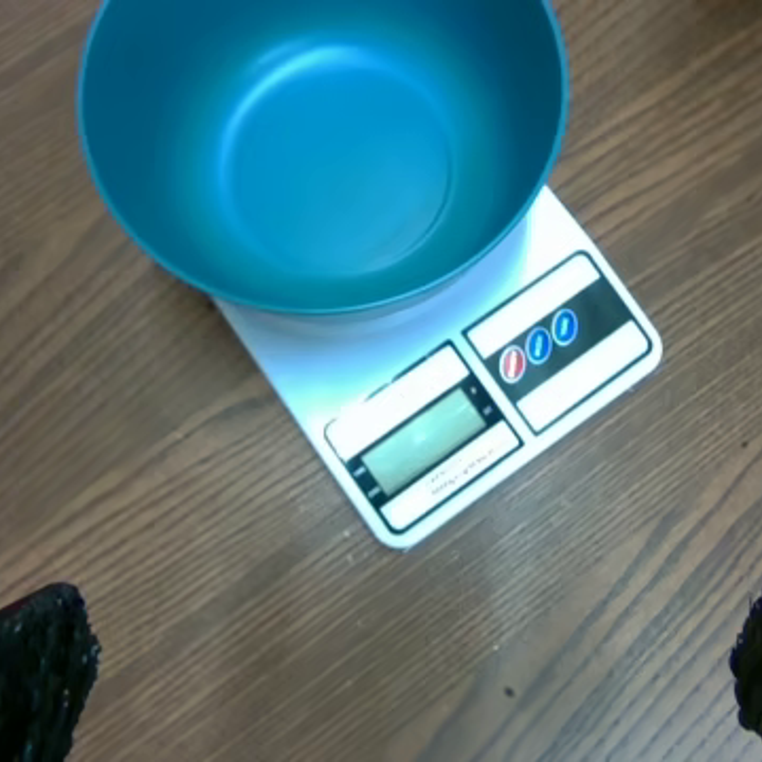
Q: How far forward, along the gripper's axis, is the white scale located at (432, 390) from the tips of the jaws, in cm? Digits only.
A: 19.3
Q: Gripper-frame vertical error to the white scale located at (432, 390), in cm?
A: down: 6.1
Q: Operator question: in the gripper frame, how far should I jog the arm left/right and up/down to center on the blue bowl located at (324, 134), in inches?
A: left: 1.8 and up: 1.5
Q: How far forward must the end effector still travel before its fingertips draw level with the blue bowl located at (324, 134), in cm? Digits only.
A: 24.4
